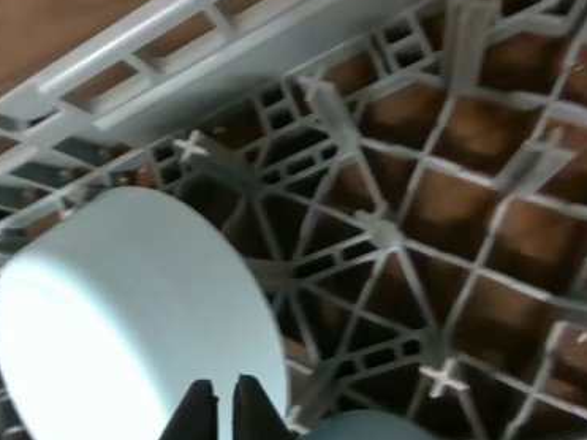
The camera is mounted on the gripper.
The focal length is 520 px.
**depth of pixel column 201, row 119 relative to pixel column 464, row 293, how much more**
About 1.7 inches further away.

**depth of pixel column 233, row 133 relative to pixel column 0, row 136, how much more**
About 2.2 inches further away.

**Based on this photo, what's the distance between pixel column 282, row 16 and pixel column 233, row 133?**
Just about 2.9 inches.

